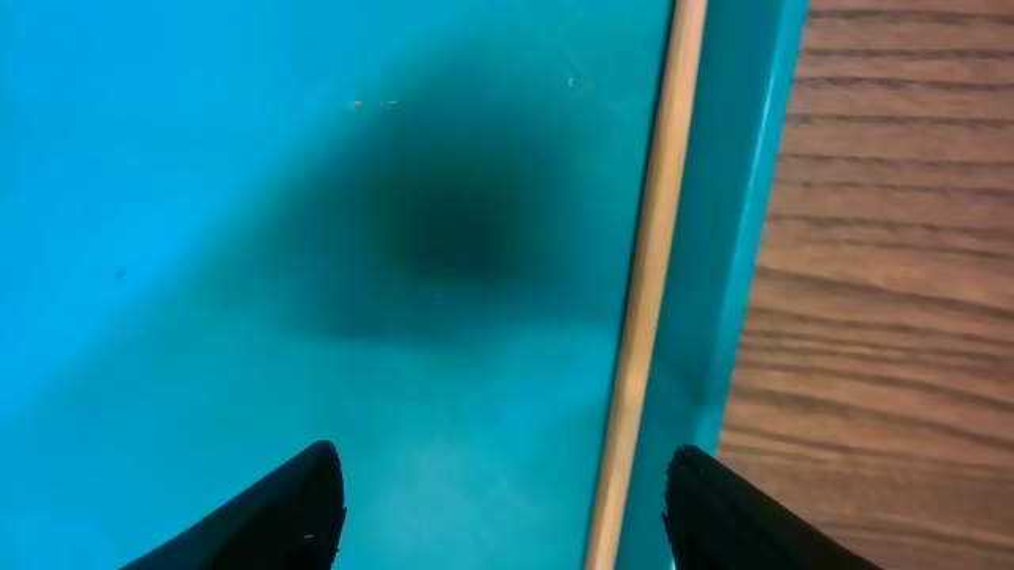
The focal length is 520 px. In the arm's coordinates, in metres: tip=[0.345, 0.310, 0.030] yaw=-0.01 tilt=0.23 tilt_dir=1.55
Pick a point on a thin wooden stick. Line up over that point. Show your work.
Thin wooden stick: pixel (648, 301)
Where the gripper would land: (502, 397)
Error right in the picture: about 0.033 m
Error up in the picture: about 0.025 m
Picture right, in the arm's axes = (cos(yaw), sin(yaw)) = (cos(-0.01), sin(-0.01)) = (1.000, -0.010)
Picture up, in the arm's axes = (-sin(yaw), cos(yaw)) = (0.010, 1.000)
Move = error right * picture right + error up * picture up = 0.033 * (1.000, -0.010) + 0.025 * (0.010, 1.000) = (0.033, 0.025) m
New position = tip + move = (0.345, 0.310) + (0.033, 0.025) = (0.378, 0.335) m
Length of the move = sqrt(0.033^2 + 0.025^2) = 0.041 m
Already lined up (within 0.02 m)? 0.041 >= 0.02, so no
